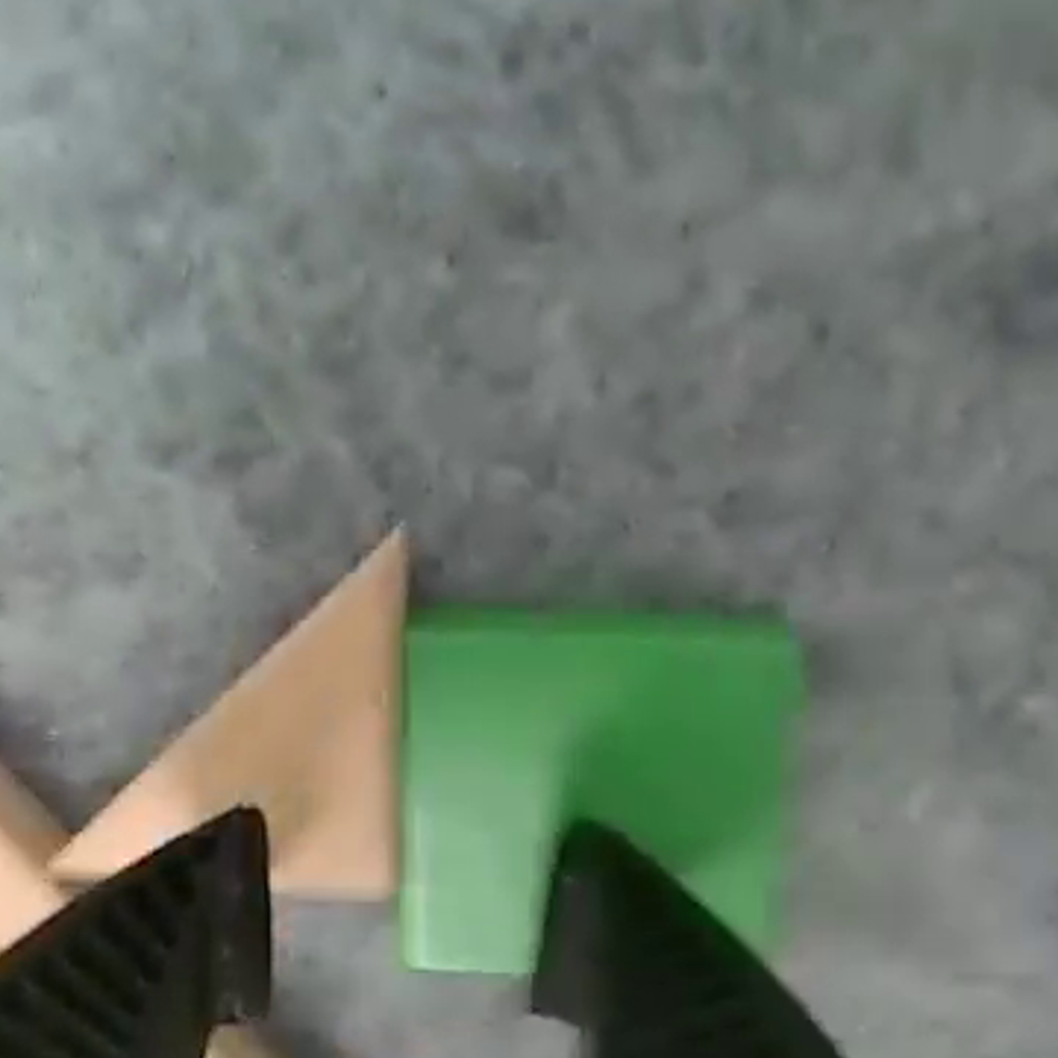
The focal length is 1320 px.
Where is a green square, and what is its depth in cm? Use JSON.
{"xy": [645, 724], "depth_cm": 12.1}
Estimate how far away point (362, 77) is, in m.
0.111
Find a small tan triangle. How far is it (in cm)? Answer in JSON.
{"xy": [298, 745], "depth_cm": 12.8}
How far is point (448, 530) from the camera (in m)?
0.120
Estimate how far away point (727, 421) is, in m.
0.115
